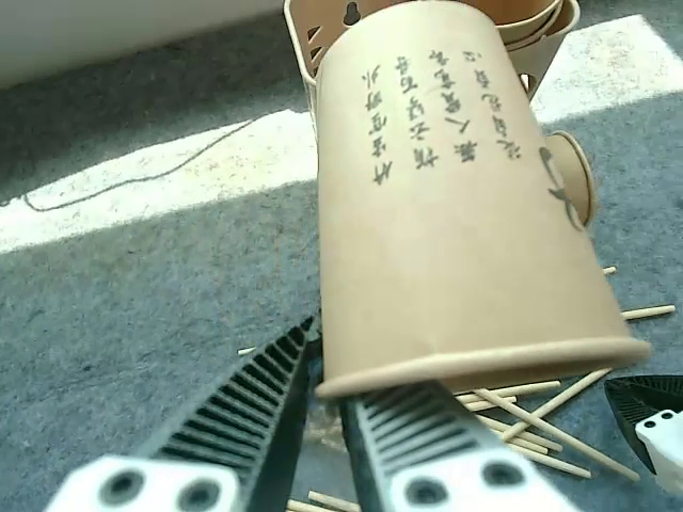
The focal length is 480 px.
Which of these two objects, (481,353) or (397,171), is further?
(397,171)

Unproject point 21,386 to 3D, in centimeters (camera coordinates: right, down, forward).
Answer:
(-23.2, 9.6, 35.2)

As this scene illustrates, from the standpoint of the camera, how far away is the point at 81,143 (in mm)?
429

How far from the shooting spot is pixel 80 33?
1.428 feet

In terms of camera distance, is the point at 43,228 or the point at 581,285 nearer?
the point at 581,285

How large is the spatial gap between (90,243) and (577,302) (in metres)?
0.391

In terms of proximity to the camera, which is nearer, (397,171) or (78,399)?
(397,171)

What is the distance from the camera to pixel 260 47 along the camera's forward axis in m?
0.460

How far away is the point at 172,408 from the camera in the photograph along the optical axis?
34.1 cm

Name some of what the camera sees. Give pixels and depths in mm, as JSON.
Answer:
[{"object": "paper cup", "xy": [460, 203], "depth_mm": 96}]

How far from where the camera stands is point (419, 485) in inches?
2.90

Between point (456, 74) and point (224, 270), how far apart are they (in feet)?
0.965

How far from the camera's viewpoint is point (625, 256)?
365mm

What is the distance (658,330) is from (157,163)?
0.413 metres

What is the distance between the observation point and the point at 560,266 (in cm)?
9.2

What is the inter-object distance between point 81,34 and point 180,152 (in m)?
0.145

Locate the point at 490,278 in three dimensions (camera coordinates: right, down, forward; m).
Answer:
(0.028, 0.004, 0.089)

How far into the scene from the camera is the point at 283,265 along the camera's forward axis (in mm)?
377
